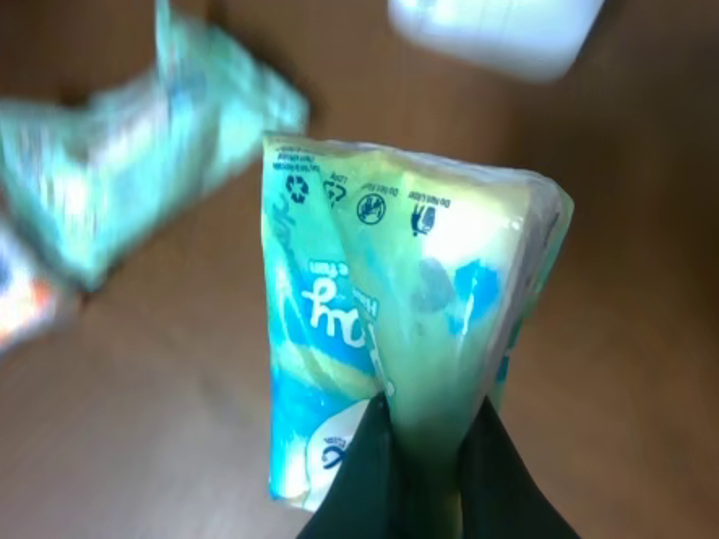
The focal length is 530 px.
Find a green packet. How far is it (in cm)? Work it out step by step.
Pixel: (103, 166)
Endpoints: (11, 209), (232, 39)
Span in the image = √((232 - 11)² + (209 - 39)²) = 279 px
Real span ≈ 11.7 cm
Depth = focal length × real span / span in the image = 530 × 11.7 / 279 = 22.2 cm
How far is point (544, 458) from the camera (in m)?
0.226
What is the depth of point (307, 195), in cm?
8.9
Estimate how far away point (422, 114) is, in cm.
25.2
